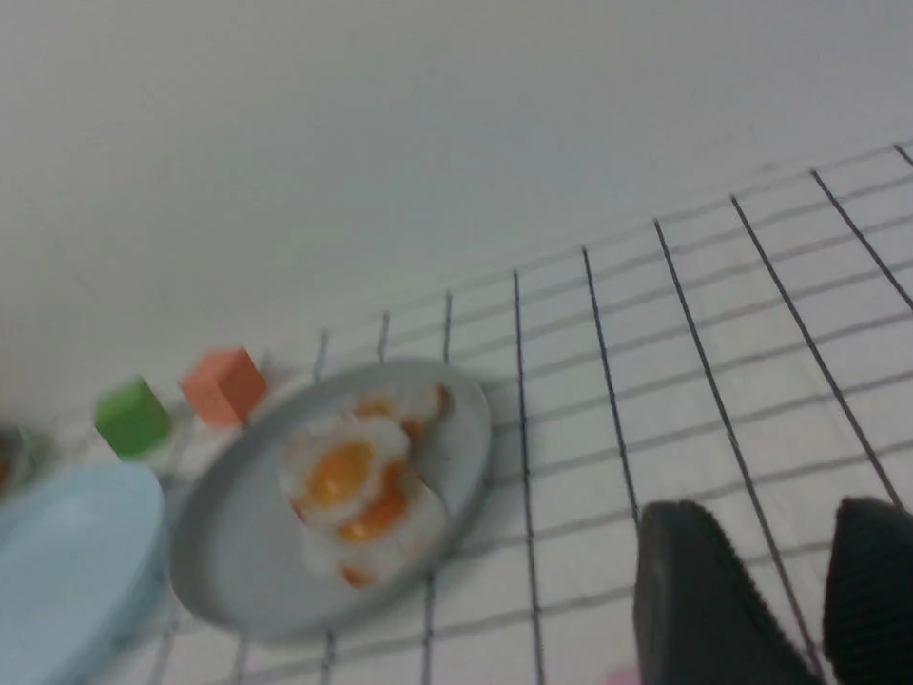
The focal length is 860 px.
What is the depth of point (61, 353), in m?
0.69
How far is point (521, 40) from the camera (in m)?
0.52
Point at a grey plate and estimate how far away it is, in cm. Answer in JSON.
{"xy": [246, 586], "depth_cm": 43.6}
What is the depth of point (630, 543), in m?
0.36
